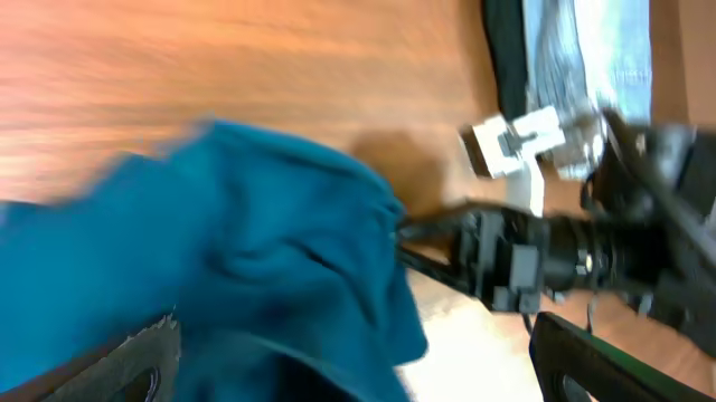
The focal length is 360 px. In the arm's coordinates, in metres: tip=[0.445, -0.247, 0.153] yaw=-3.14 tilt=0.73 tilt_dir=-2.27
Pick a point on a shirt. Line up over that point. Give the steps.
Shirt: at (224, 257)
Spot straight below the gripper: (233, 271)
Gap right in the picture ≈ -0.006 m
Gap up in the picture ≈ 0.009 m
Picture right, in the arm's axes = (cos(yaw), sin(yaw)) = (cos(-3.14), sin(-3.14)) = (-1.000, -0.002)
Picture up, in the arm's axes = (-sin(yaw), cos(yaw)) = (0.002, -1.000)
Move = gap right × picture right + gap up × picture up = -0.006 × (-1.000, -0.002) + 0.009 × (0.002, -1.000) = (0.006, -0.009) m
Goal = tip + move = (0.445, -0.247) + (0.006, -0.009) = (0.451, -0.256) m
Length of the move = √(0.006² + (-0.009)²) = 0.011 m
Lined up before moving (within 0.02 m)? 0.011 < 0.02, so yes
